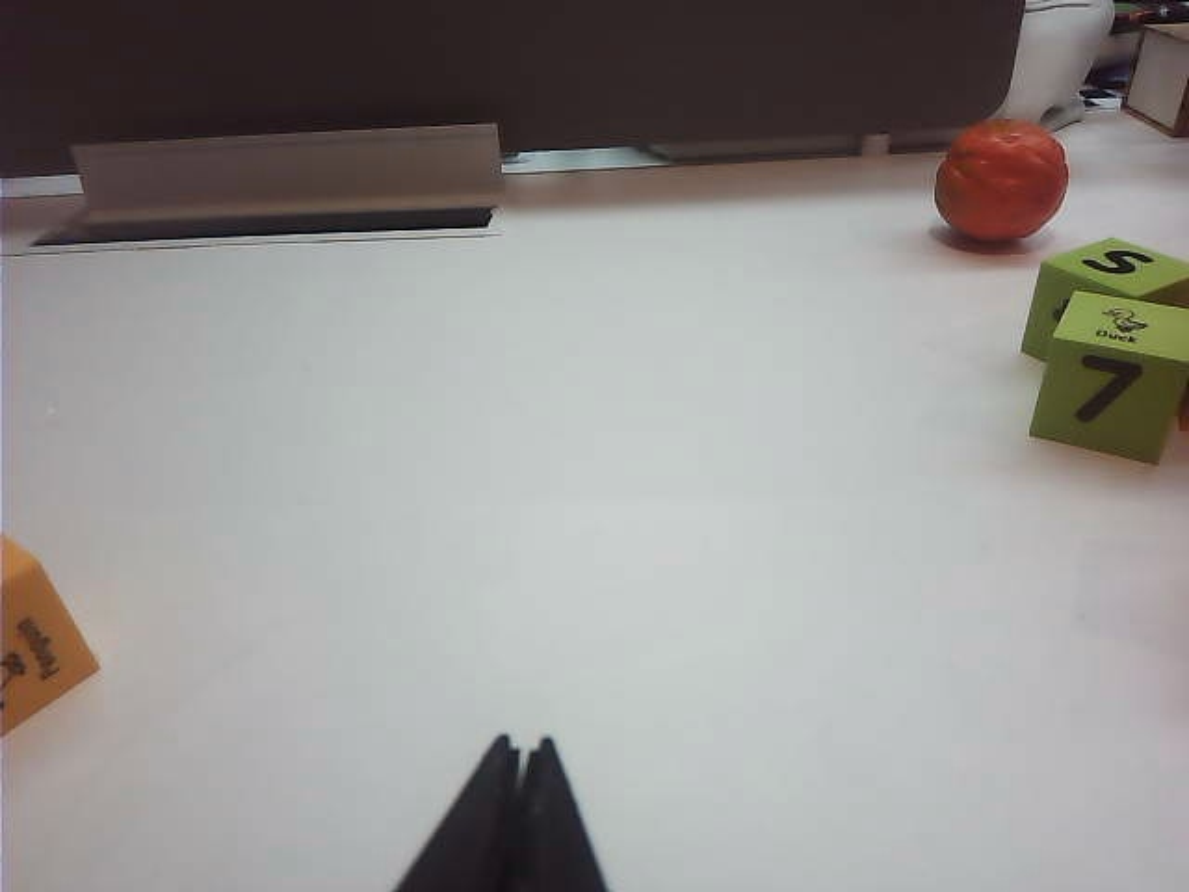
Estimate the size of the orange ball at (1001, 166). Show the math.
Real size ~ 7.5 cm
Edges: (1001, 119), (1001, 240)
Size in pixels = 240 - 119 = 121 px
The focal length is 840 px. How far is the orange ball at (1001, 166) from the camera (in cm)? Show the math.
Distance from the camera = focal length * real size / size in pixels = 840 * 7.5 / 121 = 52.1 cm
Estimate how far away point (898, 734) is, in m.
0.254
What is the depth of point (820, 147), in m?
0.753
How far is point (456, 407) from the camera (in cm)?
42.9
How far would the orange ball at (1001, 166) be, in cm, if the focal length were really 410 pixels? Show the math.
Distance from the camera = focal length * real size / size in pixels = 410 * 7.5 / 121 = 25.4 cm
